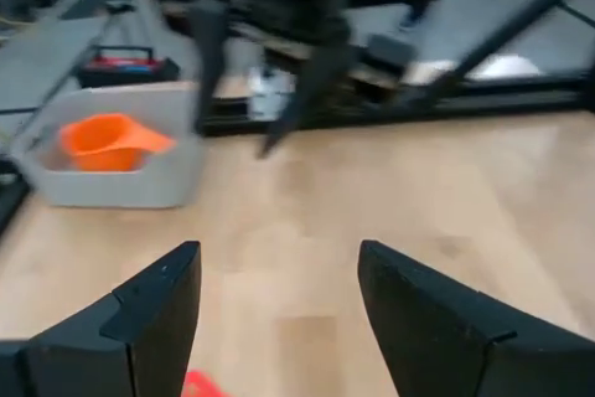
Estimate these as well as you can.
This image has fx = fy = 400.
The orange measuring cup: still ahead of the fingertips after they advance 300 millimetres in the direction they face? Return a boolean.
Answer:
true
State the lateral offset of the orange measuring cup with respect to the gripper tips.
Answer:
left: 178 millimetres
